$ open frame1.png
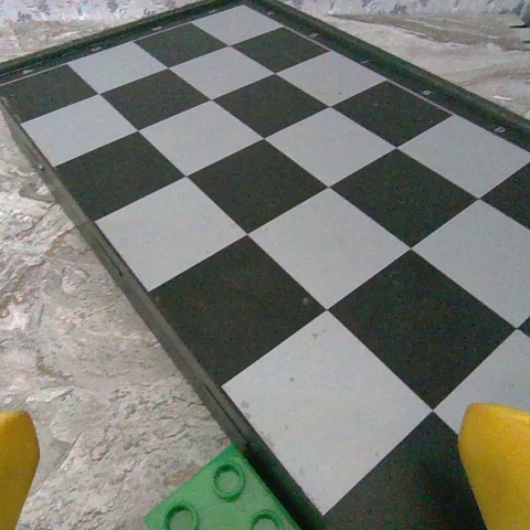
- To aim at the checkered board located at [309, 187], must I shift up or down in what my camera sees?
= up
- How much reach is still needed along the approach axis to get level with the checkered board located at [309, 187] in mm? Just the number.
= 94
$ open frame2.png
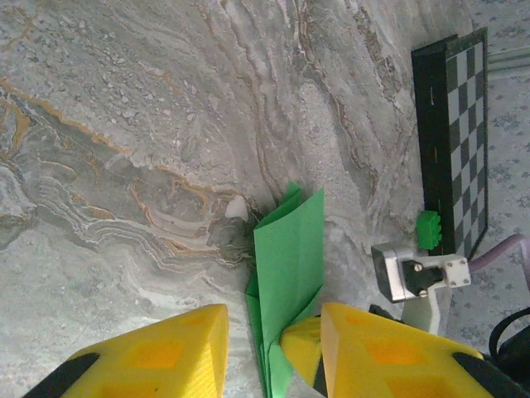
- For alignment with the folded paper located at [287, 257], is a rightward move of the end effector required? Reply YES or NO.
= YES
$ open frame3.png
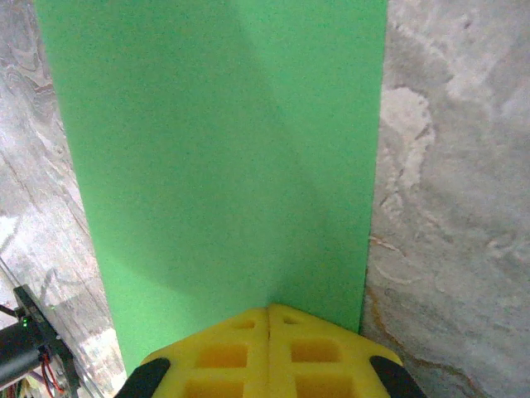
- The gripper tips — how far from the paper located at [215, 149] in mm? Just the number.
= 51
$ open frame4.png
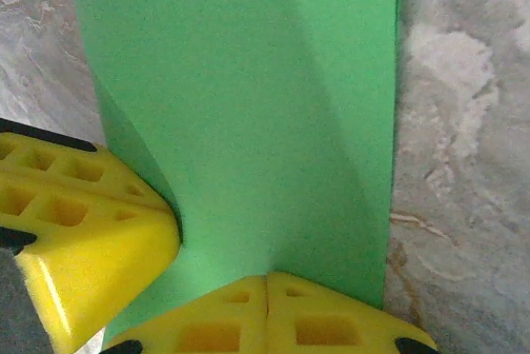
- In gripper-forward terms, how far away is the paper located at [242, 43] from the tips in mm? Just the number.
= 11
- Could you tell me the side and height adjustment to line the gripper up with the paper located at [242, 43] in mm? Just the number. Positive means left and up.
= [+5, +54]
